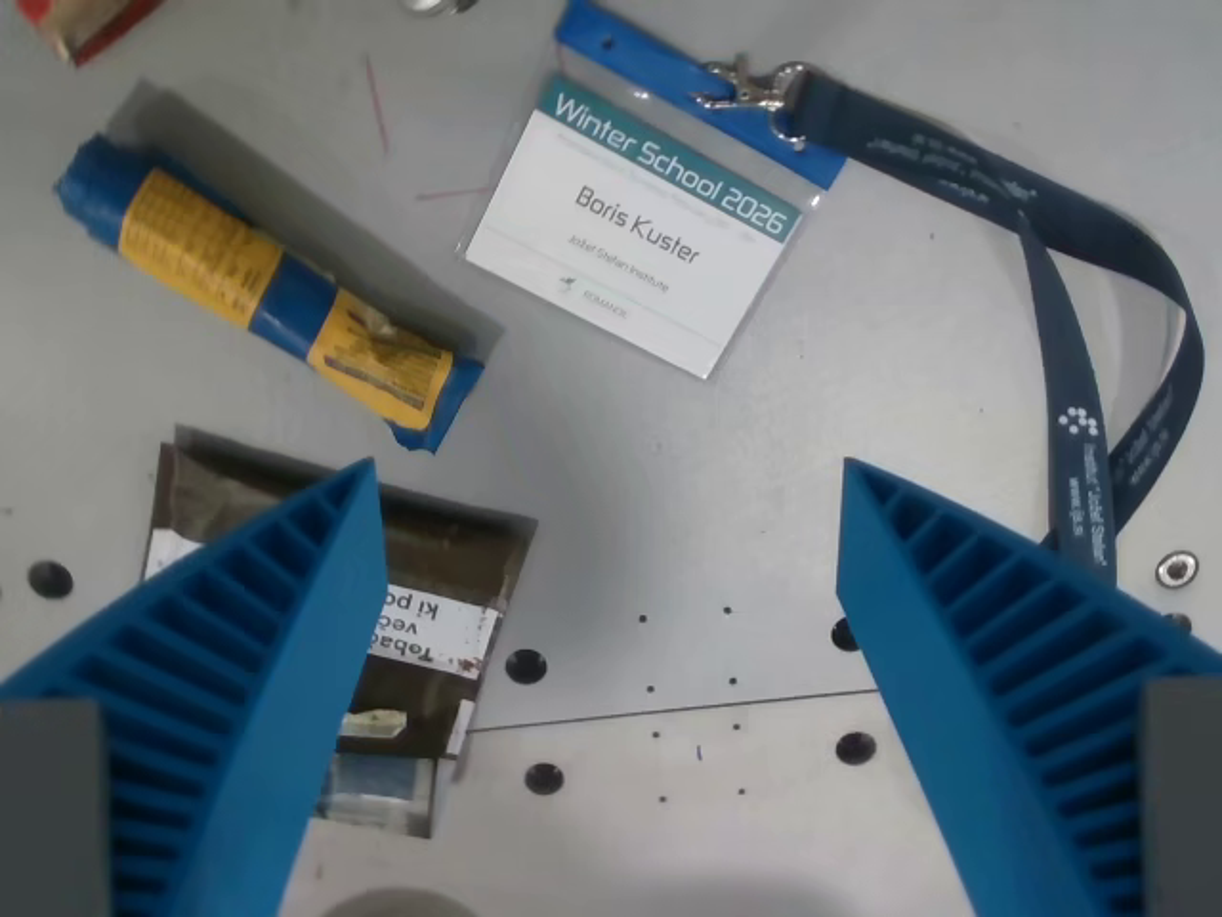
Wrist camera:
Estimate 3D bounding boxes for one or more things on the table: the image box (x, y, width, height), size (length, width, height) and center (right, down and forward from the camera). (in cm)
- blue and yellow roll: [57, 136, 426, 315], [14.7, 3.4, 3.5], [-11.6, -5.9, 40.9] cm

